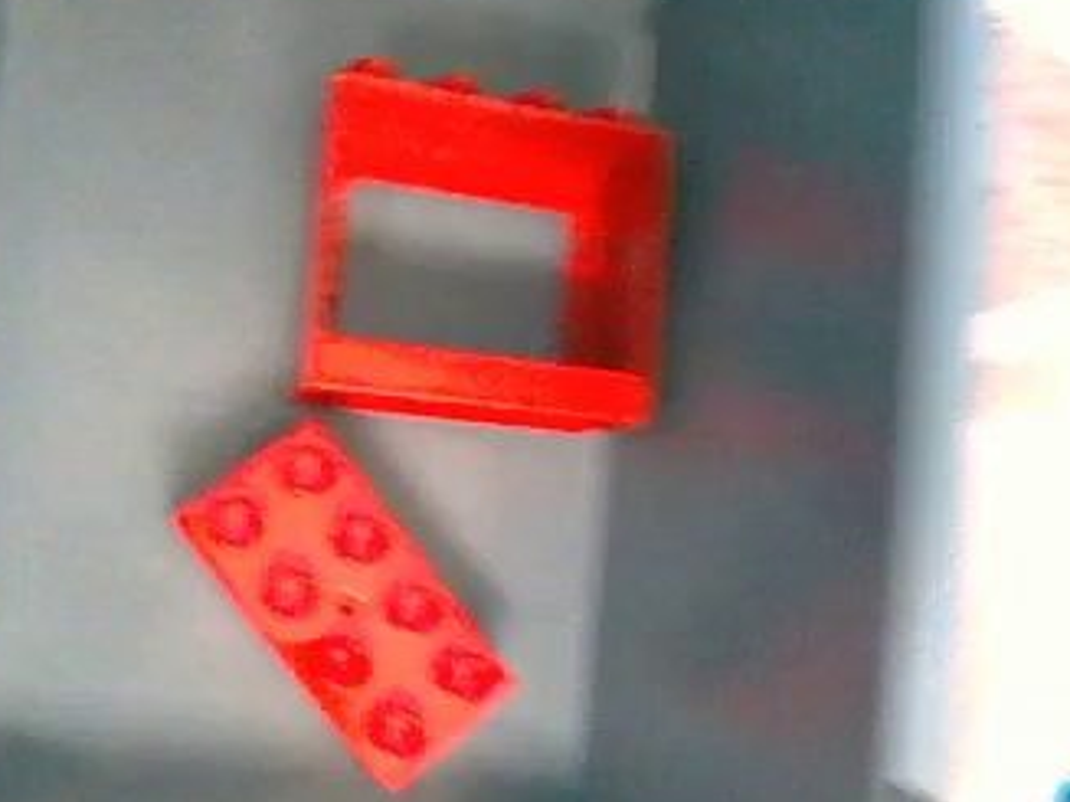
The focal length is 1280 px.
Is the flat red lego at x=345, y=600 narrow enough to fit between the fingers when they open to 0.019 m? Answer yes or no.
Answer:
no
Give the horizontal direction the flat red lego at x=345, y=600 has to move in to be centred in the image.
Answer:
right
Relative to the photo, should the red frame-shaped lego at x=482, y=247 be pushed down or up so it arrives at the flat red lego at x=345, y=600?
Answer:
down
